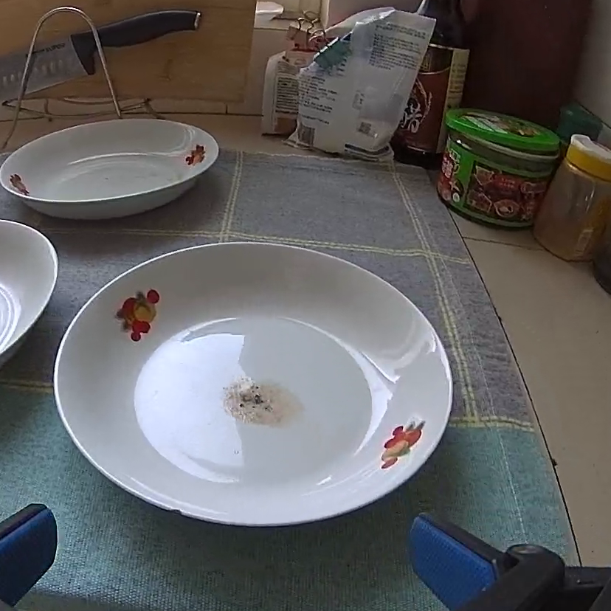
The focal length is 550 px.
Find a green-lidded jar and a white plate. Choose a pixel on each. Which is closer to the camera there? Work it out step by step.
Green-lidded jar: at (502, 161), depth ≈ 36.8 cm
White plate: at (247, 384), depth ≈ 27.0 cm
Depths: 27.0 < 36.8
Closer to the camera: white plate
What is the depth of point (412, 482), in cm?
23.6
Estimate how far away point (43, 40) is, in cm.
45.3
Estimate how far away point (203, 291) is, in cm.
30.3
